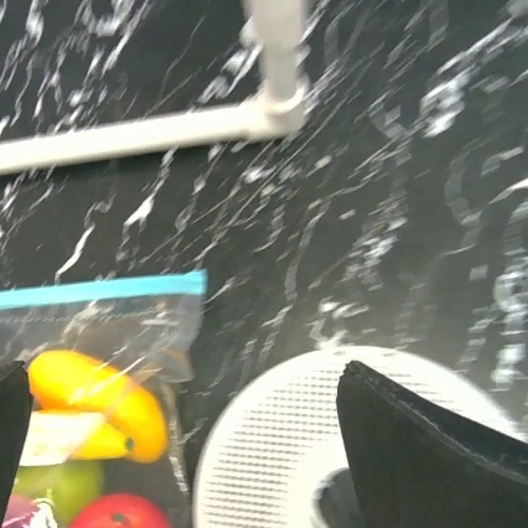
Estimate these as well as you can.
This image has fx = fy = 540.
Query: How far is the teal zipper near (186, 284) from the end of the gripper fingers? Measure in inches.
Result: 9.6 inches
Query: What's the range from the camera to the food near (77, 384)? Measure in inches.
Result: 14.8 inches
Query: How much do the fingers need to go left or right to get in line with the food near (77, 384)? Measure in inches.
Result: 2.9 inches to the left
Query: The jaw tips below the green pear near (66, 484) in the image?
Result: No
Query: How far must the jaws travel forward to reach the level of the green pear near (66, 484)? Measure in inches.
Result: 1.9 inches
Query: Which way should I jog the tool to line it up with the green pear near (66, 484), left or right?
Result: Left
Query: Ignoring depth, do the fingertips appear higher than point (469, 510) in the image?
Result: Yes
